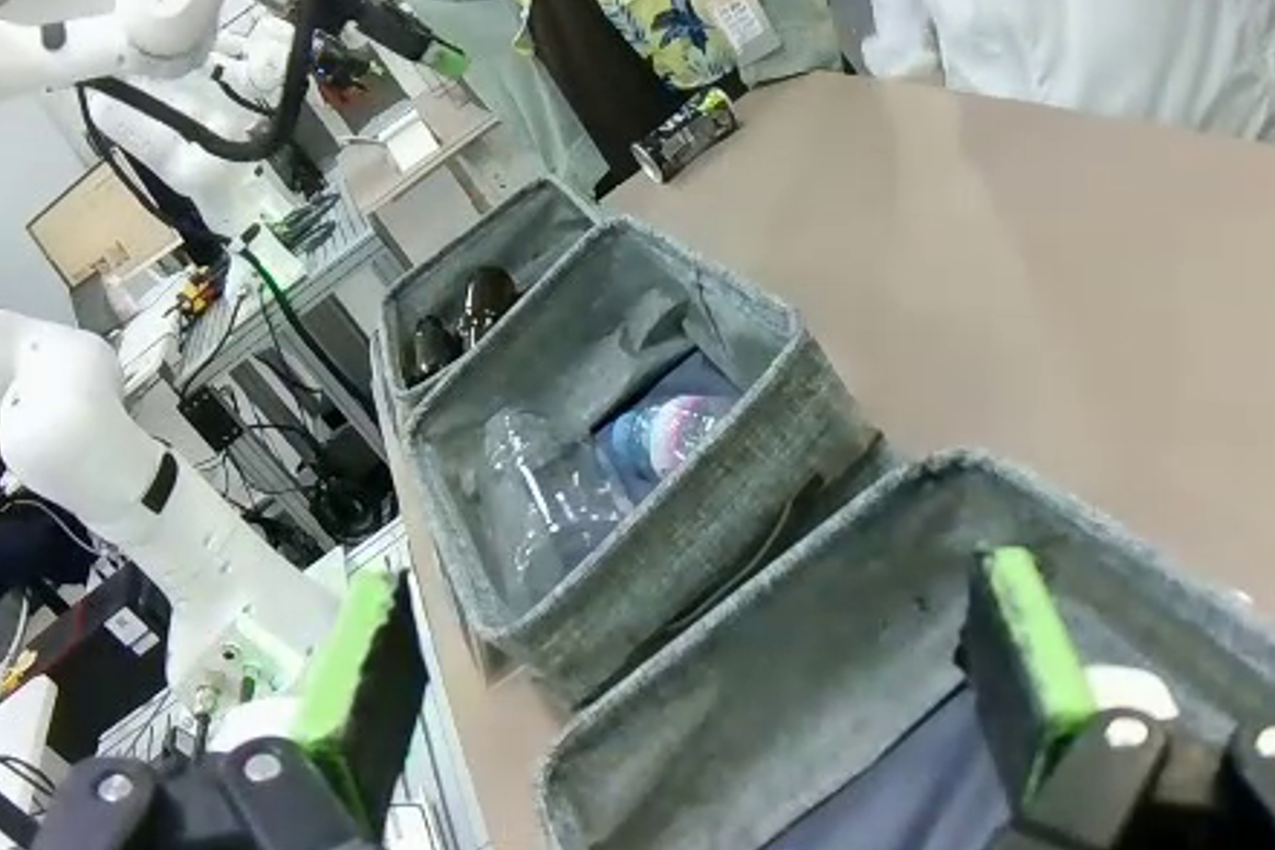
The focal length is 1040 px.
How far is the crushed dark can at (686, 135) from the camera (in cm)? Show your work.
Actual size: about 11.7 cm
Edges: (642, 169), (729, 103)
Size in pixels = sqrt((729 - 642)^2 + (169 - 103)^2) = 109 px
Distance from the camera = focal length * actual size / size in pixels = 1040 * 11.7 / 109 = 111.6 cm
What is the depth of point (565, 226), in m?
1.056
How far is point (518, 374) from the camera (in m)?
0.731
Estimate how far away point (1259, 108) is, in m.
0.799
